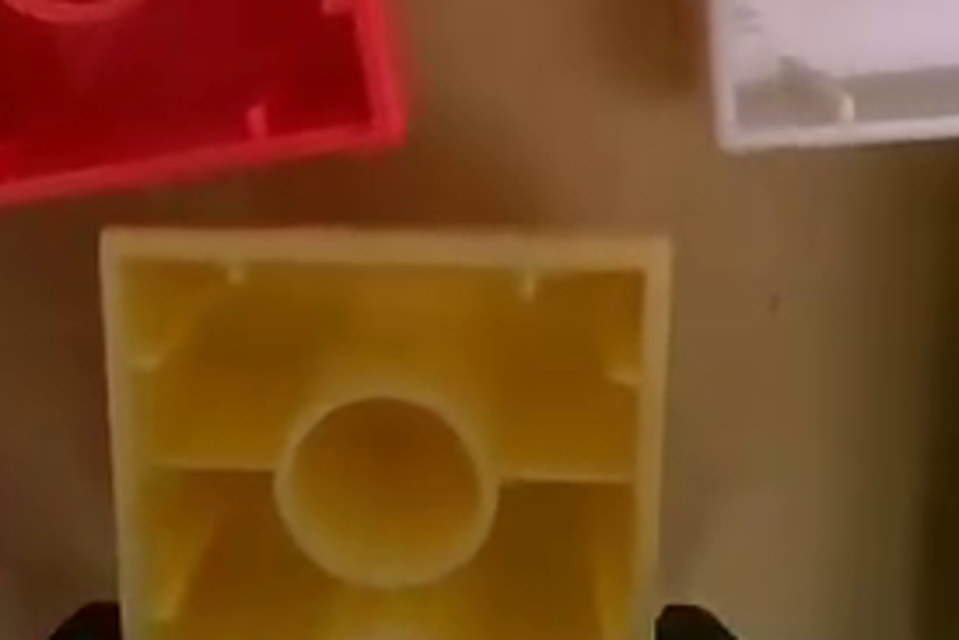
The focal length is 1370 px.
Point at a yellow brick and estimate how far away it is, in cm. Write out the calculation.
Location: (386, 596)
Opposite edges: (121, 582), (653, 603)
Span in the image = √((653 − 121)² + (603 − 582)²) = 532 px
Actual span ≈ 3.2 cm
Depth = focal length × actual span / span in the image = 1370 × 3.2 / 532 = 8.2 cm
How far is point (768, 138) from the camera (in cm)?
8.4
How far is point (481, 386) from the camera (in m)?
0.081
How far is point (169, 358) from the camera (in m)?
0.084
